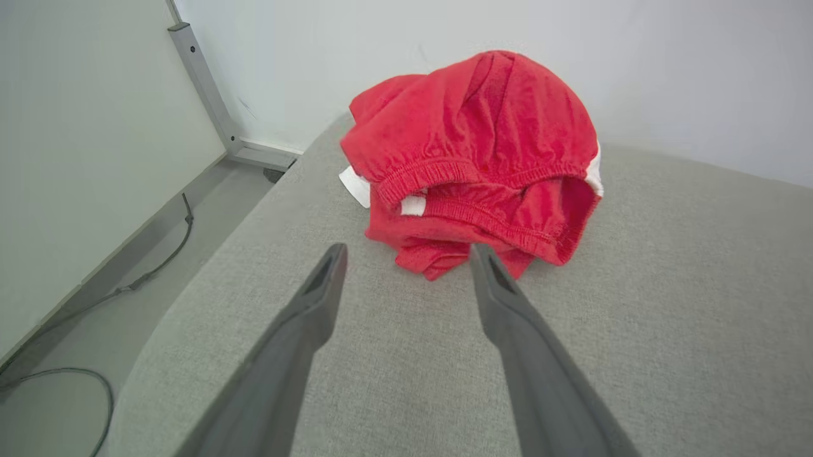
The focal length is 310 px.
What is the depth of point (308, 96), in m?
0.685
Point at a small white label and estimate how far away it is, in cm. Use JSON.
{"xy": [413, 205], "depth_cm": 21.1}
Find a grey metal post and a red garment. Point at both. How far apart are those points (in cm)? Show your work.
Grey metal post: at (204, 89), depth ≈ 69.2 cm
Red garment: at (483, 140), depth ≈ 23.4 cm
Gap in the image plane ≈ 56.5 cm
Depth gap = 69.2 - 23.4 = 45.8 cm
Distance = sqrt(gap in the image plane^2 + depth gap^2) = sqrt(56.5^2 + 45.8^2) = 72.7 cm
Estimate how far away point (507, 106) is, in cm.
23.1
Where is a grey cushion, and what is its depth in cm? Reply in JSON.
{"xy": [667, 305], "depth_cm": 23.0}
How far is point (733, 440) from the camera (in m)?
0.178
